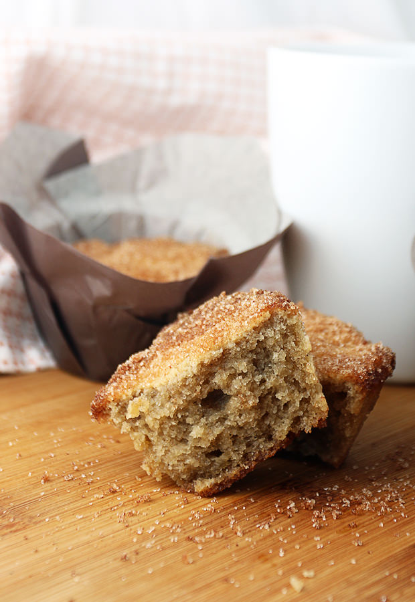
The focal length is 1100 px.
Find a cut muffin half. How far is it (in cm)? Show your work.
Location: (218, 391)
Edge pixels: (134, 441), (306, 337)
Size in pixels = sqrt((306 - 134)^2 + (441 - 337)^2) = 201 px
Real size: about 6.0 cm
Distance from the camera = focal length * real size / size in pixels = 1100 * 6.0 / 201 = 32.8 cm
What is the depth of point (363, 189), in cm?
39.9
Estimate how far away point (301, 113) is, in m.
0.405
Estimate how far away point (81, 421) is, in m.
0.386
